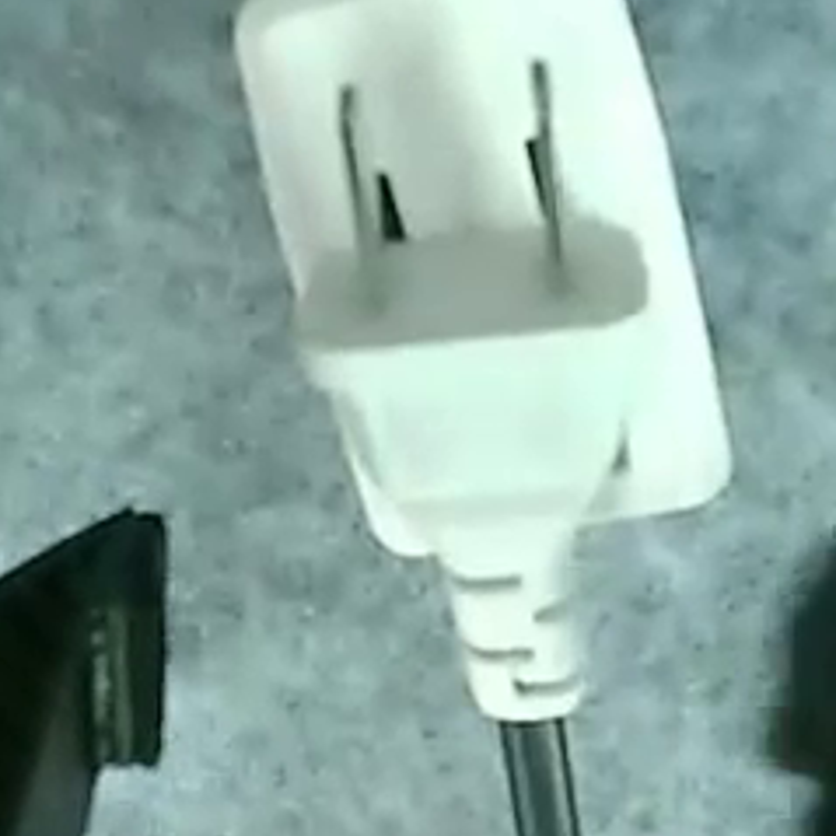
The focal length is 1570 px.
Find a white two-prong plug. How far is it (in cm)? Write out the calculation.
Pixel: (466, 173)
Edge pixels: (298, 310), (684, 225)
Size in the image = √((684 − 298)² + (310 − 225)²) = 395 px
True size ≈ 3.0 cm
Distance from the camera = focal length × true size ÷ size in the image = 1570 × 3.0 ÷ 395 = 11.9 cm
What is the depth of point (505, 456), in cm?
11.9
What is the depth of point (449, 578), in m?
0.127
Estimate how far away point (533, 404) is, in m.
0.117
